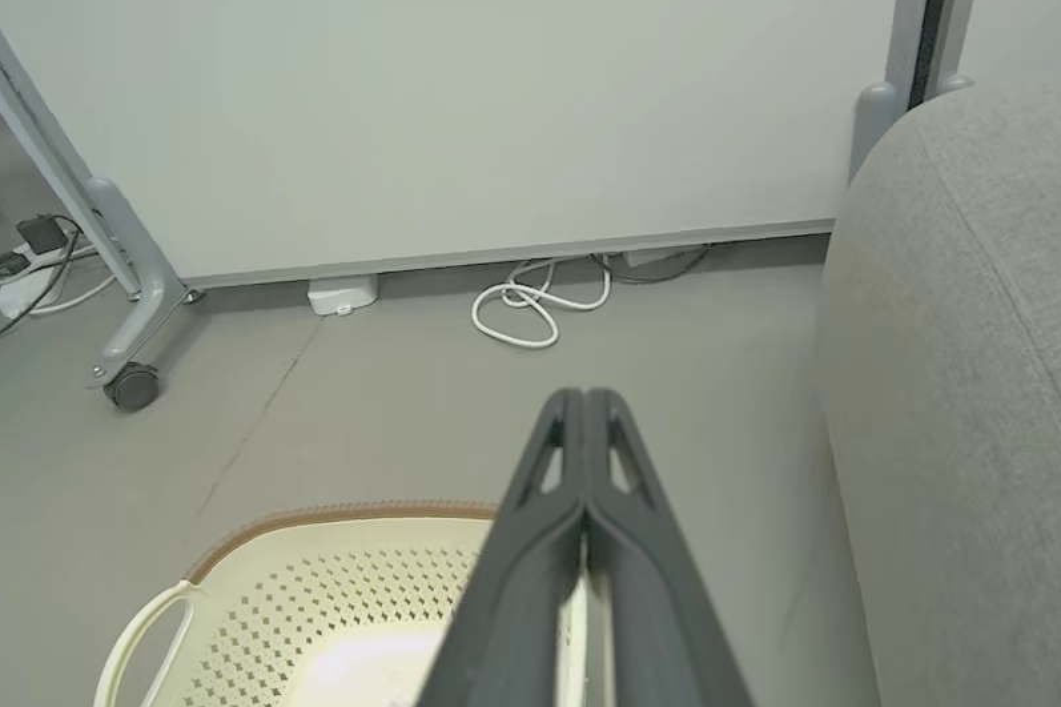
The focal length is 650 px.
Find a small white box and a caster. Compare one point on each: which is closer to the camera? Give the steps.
Small white box: pixel (337, 294), depth ≈ 93.0 cm
Caster: pixel (136, 384), depth ≈ 83.3 cm
Compare the depths: 83.3 < 93.0
Answer: caster
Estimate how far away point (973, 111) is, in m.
0.39
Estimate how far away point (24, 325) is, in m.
1.04
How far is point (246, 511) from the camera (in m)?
0.69
